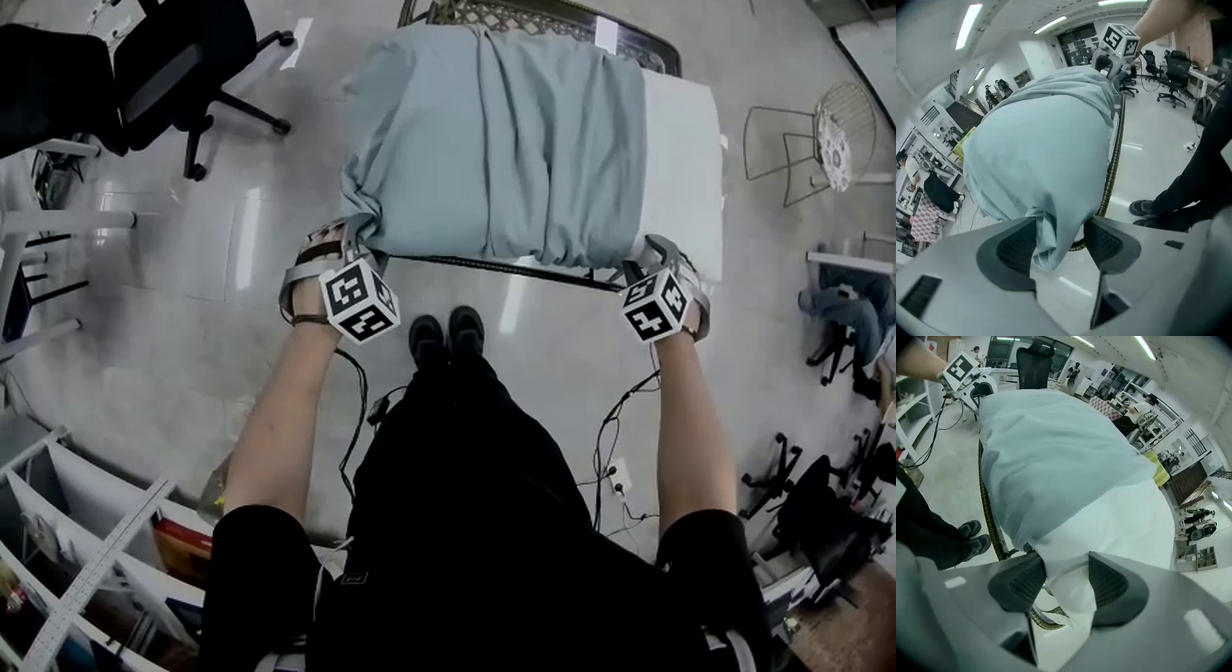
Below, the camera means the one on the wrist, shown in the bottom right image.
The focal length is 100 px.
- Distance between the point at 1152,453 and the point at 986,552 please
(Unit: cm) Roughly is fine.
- Around 254 centimeters
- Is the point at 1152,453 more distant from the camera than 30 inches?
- Yep
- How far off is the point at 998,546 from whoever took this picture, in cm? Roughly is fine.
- Around 16 centimeters
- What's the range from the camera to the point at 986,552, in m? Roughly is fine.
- Around 0.60 meters
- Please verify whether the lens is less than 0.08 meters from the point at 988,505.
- Nope
